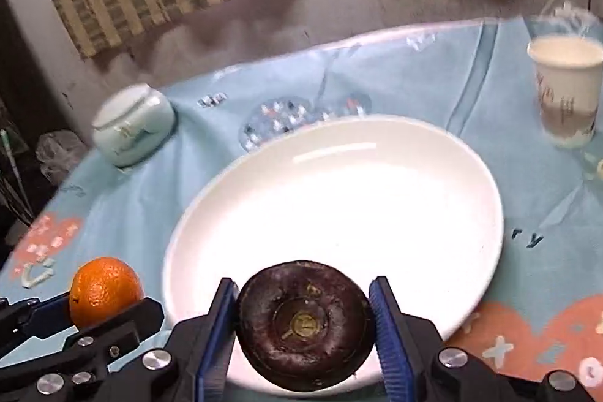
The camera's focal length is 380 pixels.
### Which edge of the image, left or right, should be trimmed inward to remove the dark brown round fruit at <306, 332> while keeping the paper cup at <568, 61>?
Left.

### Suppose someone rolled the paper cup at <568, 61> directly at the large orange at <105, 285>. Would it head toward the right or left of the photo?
Left.

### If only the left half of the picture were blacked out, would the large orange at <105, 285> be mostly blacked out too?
Yes.

